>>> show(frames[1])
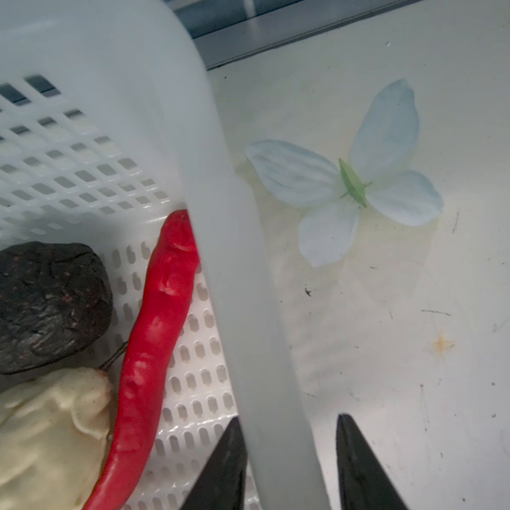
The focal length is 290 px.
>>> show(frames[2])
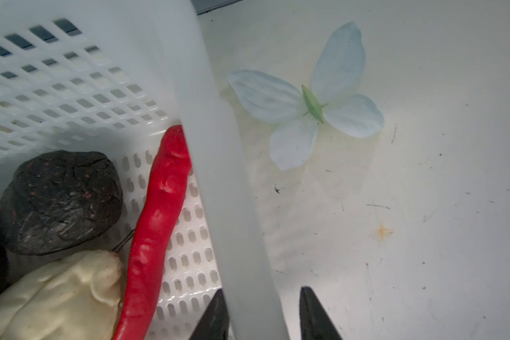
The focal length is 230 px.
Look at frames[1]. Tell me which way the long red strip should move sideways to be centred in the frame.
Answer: right
